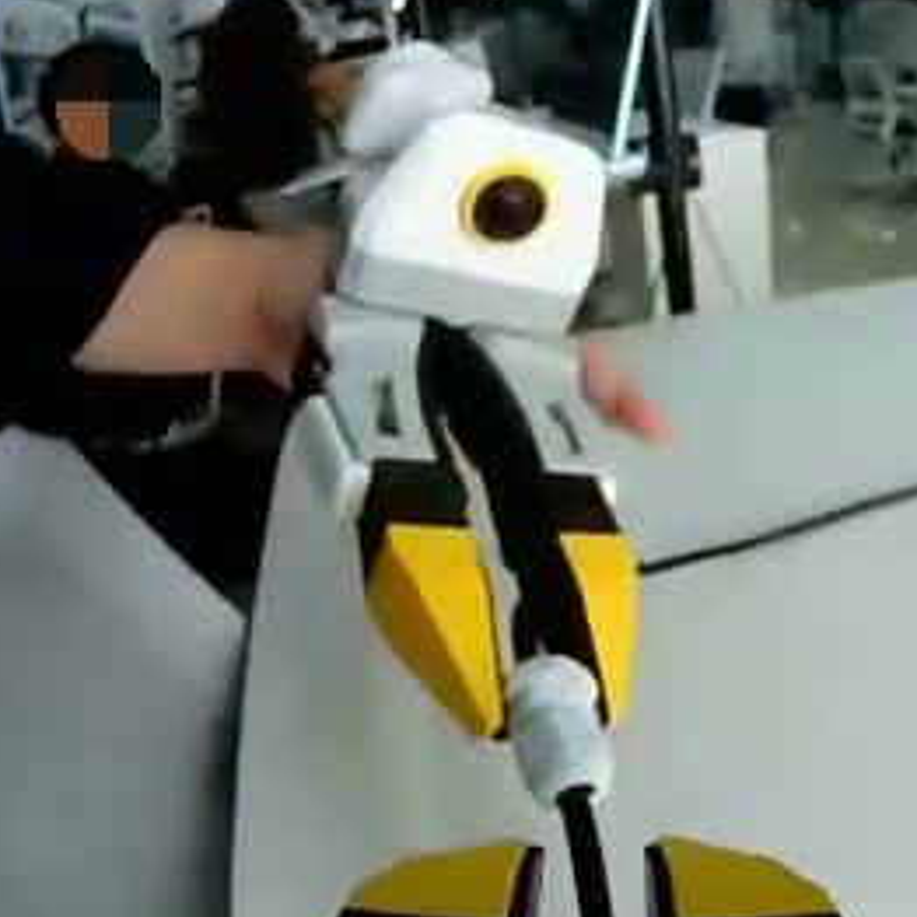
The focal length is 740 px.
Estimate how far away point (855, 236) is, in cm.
323.7
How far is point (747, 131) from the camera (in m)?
1.90
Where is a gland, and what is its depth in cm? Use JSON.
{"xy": [551, 729], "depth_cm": 13.8}
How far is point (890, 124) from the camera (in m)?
3.80
